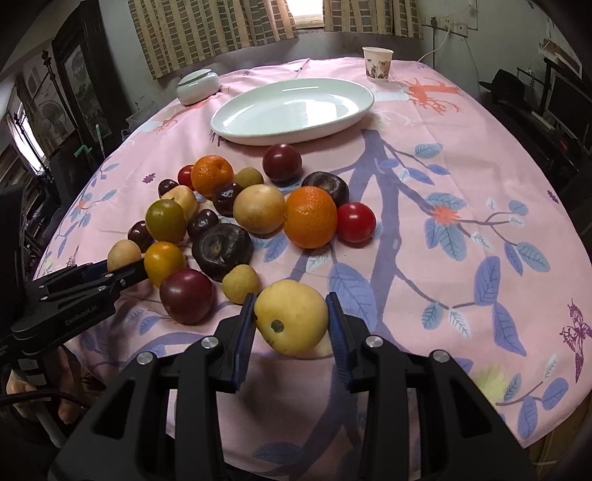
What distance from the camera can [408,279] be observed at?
14.4 centimetres

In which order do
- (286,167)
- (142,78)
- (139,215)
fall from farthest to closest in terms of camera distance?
(142,78)
(139,215)
(286,167)

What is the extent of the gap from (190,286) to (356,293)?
11.2cm

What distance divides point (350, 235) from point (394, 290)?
0.168 feet

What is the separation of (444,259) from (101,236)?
16.04 inches

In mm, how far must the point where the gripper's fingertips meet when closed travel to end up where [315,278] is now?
38

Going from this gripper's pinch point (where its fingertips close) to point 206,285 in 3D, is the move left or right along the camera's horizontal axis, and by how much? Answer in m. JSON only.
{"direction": "left", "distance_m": 0.062}

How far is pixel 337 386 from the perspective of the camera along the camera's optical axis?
98mm

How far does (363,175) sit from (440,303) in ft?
0.476

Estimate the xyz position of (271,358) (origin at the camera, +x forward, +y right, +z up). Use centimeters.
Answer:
(11.8, -1.3, -6.7)

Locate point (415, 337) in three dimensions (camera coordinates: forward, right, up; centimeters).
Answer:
(12.0, 7.7, -6.0)

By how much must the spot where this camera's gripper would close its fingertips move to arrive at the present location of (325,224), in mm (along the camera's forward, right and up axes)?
(28, 22, 49)

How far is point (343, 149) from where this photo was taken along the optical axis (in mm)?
253

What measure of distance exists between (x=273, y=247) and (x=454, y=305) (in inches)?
5.73

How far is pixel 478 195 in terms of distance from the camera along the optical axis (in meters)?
0.171

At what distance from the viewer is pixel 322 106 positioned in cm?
32.6

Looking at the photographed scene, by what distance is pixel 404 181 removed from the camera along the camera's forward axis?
0.204 m

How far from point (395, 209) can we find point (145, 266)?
0.726 ft

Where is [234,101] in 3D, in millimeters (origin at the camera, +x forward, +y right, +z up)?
(356, -109, 262)

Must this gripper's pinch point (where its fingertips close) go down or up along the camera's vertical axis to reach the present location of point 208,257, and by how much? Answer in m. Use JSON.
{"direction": "up", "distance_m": 0.025}

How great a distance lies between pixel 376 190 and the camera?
0.663 feet

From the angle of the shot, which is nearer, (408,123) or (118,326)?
(118,326)

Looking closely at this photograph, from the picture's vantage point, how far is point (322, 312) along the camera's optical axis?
0.331 feet

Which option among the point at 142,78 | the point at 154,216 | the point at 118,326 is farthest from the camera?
the point at 142,78

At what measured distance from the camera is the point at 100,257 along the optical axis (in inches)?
8.68

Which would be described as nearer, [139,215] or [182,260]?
[182,260]
